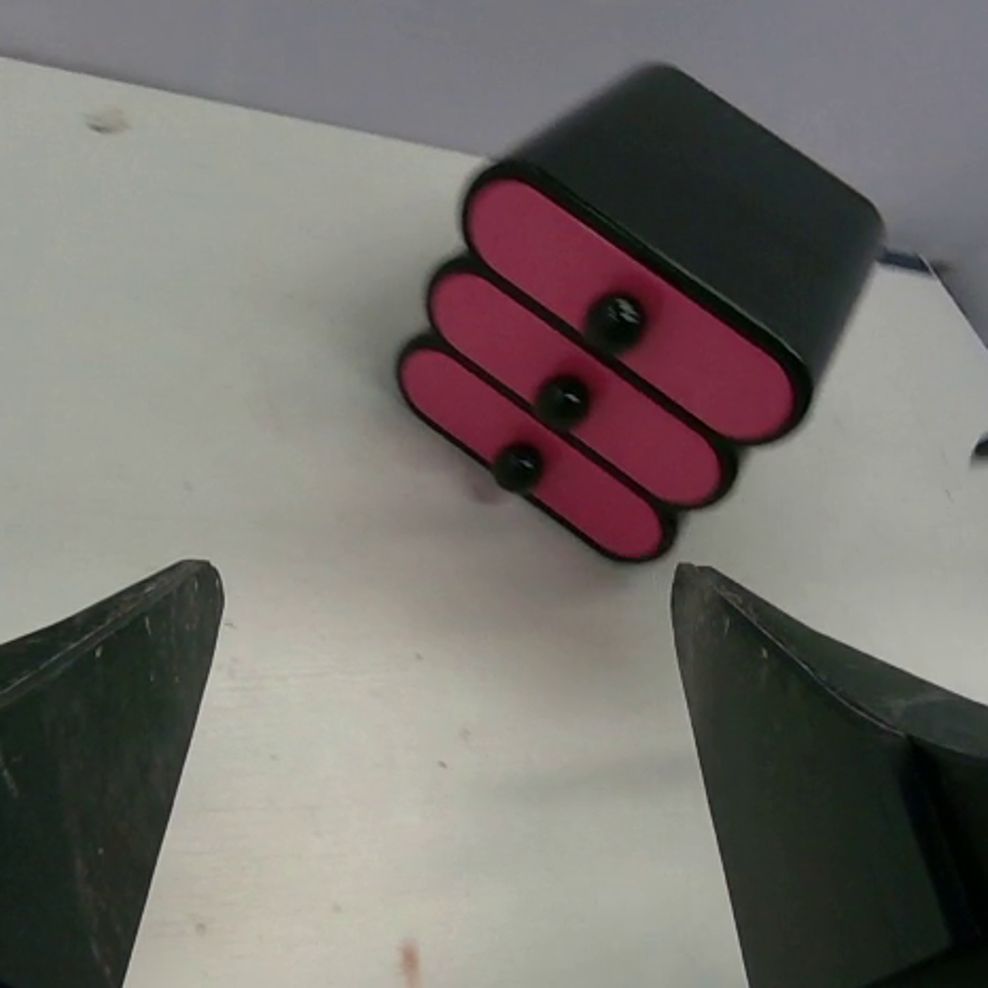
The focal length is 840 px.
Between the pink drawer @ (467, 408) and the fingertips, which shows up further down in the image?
the fingertips
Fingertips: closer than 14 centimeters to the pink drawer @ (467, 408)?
no
